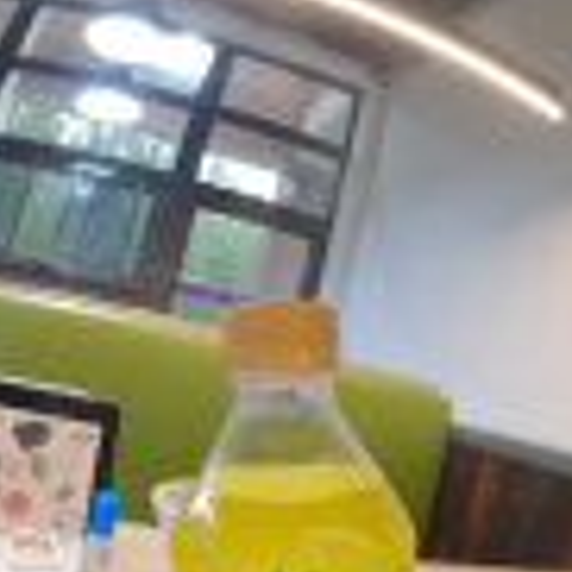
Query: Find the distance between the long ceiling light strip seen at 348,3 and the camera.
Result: 112.2 cm
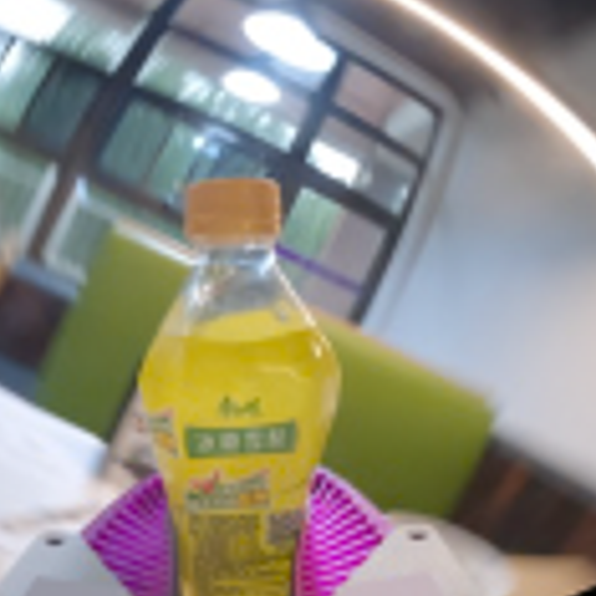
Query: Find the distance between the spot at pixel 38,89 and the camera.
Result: 214.5 cm
